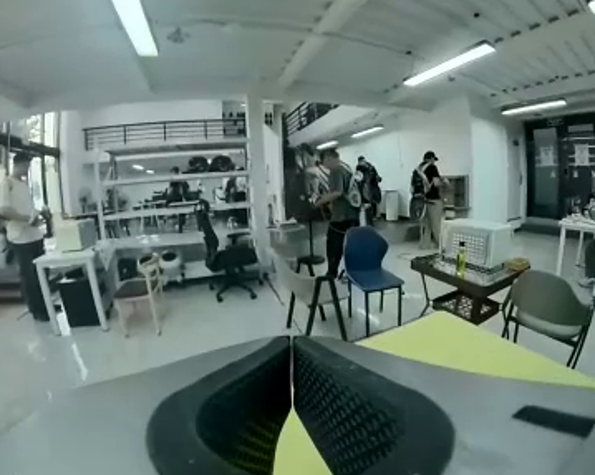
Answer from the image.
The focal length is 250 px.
Operator: Is the distance from the camera to the spot at (459, 163) greater than the distance to the spot at (148, 320)? Yes or no?
Robot: yes
Operator: Is the distance from the camera to the spot at (181, 278) greater than the distance to the spot at (362, 240)? Yes or no?
Robot: yes
Operator: Is the distance from the camera to the spot at (509, 351) greater than the distance to the spot at (169, 5)? Yes or no?
Robot: no
Operator: please estimate depth for the spot at (201, 270)
Give it in metres. Round it.
Robot: 3.9
Operator: how far apart the spot at (201, 270) and the spot at (148, 320)
Give it in metres. Round it.
Robot: 1.3
